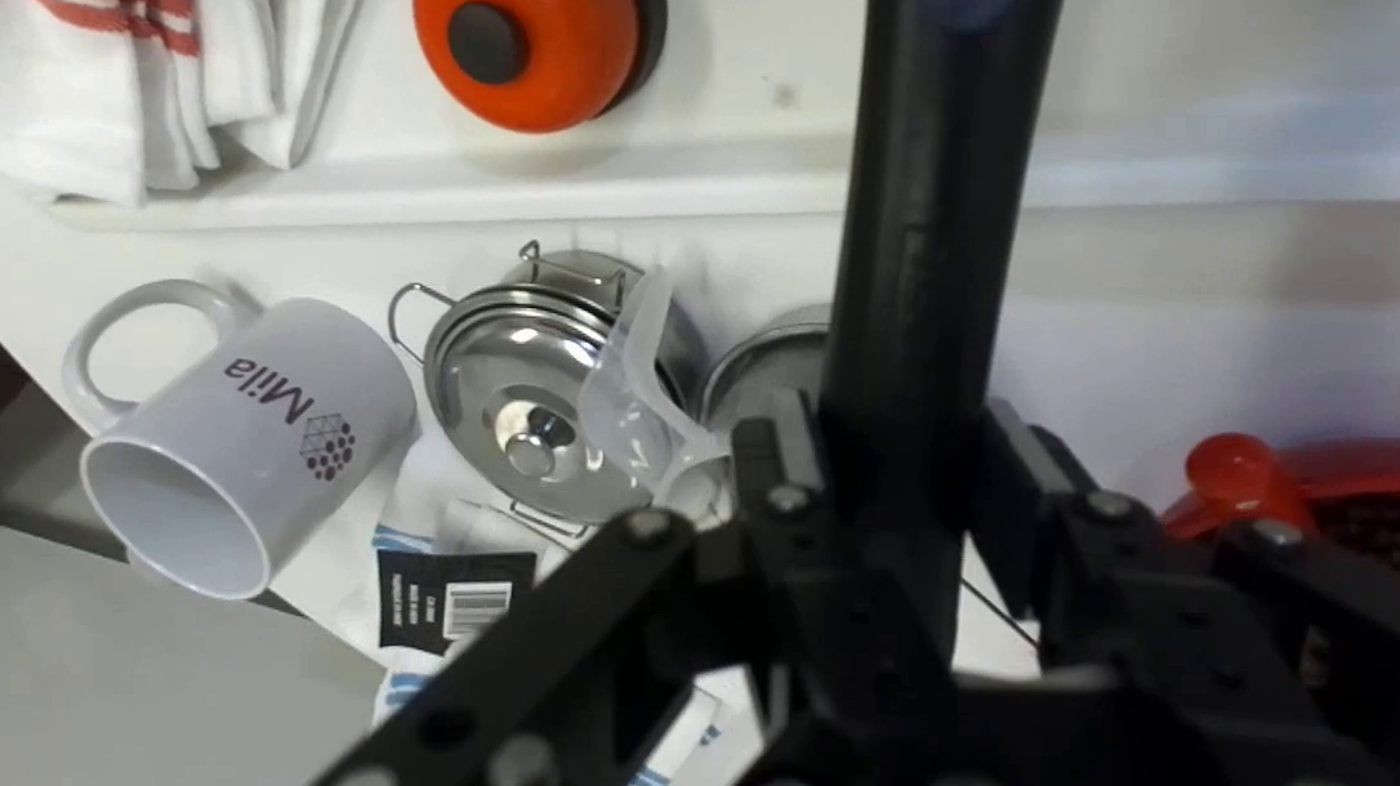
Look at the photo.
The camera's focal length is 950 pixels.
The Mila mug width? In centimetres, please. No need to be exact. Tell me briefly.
Roughly 12 cm.

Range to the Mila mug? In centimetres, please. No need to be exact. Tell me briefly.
I'd estimate 34 cm.

